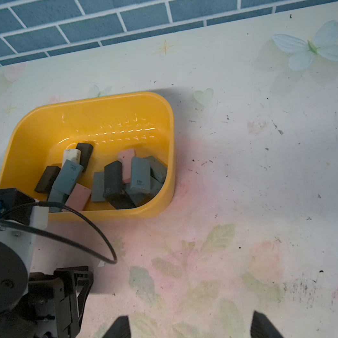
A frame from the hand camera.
**If you want to line up with the box at (87, 113), is it a left or a right move?**
Left

**Determine the vertical component, in the gripper camera image, of the box at (87, 113)'s offset from the gripper's pointing line.**
0.049 m up

**How much further along its pointing direction must the tool tip go to reach the level of the box at (87, 113)?**
About 0.291 m

